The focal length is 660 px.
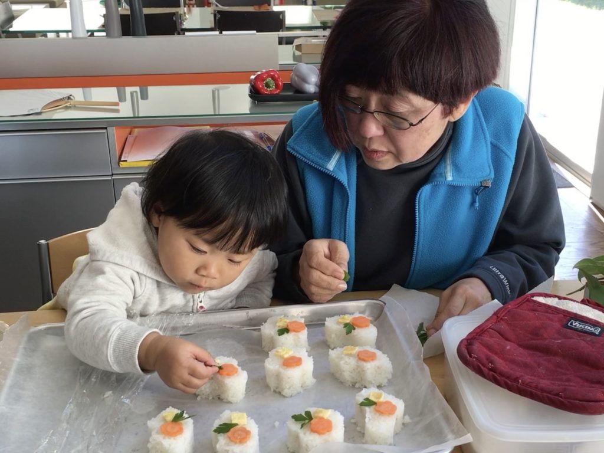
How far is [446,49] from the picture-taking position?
1.13 m

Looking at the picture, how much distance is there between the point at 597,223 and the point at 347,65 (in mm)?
3217

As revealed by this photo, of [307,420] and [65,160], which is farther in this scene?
[65,160]

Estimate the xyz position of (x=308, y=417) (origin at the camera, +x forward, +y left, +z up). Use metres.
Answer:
(0.93, -0.01, -0.27)

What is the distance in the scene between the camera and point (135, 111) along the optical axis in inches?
94.8

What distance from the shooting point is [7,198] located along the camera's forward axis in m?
2.54

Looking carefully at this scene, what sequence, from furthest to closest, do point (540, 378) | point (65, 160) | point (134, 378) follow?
point (65, 160) → point (134, 378) → point (540, 378)

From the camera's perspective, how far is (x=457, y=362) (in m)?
0.98

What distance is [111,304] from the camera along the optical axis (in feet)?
3.71

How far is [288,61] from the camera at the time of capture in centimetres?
347

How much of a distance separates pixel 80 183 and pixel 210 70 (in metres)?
0.99

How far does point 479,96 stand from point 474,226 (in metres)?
0.28

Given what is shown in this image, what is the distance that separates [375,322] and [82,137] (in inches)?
62.8

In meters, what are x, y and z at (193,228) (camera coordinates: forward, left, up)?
(1.14, 0.19, 0.00)

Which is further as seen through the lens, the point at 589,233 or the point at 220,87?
the point at 589,233

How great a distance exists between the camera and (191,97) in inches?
101

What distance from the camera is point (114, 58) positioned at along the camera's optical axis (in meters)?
3.10

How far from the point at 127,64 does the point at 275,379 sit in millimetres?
2439

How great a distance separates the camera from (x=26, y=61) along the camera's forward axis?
3.09m

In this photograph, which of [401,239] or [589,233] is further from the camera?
[589,233]

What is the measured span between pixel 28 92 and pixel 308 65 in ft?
3.81

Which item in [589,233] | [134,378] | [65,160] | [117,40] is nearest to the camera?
[134,378]

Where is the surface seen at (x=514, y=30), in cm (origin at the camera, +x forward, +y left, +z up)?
(574, -184, 170)
